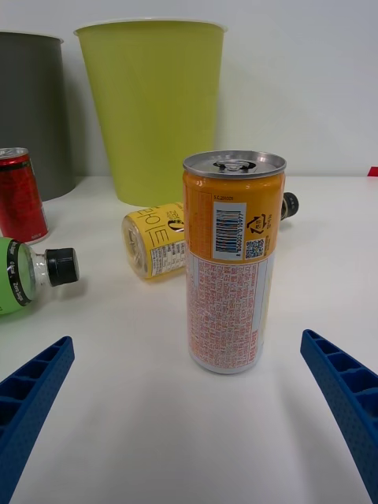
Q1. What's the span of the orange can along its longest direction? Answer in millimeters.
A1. 138 mm

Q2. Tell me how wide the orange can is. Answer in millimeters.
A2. 47 mm

